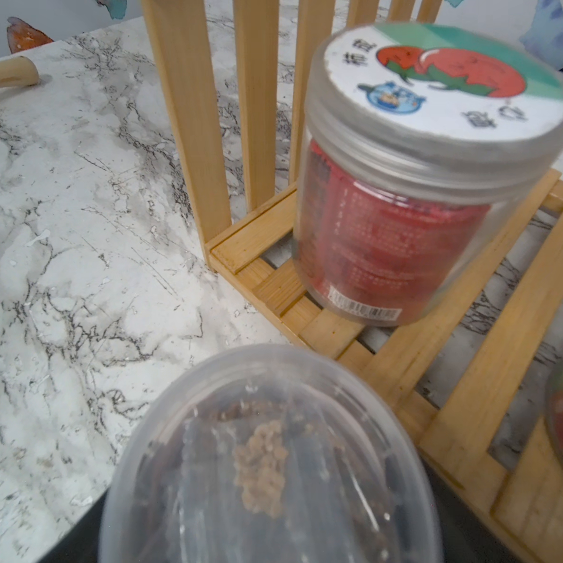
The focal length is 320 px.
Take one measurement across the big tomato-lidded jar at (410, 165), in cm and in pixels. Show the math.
Real size ≈ 7.8 cm
Edge pixels: (308, 83), (494, 233)
Size in pixels = √((494 - 308)² + (233 - 83)²) = 239 px
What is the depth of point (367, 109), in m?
0.088
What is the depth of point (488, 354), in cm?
14.6
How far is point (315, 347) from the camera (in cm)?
14.4
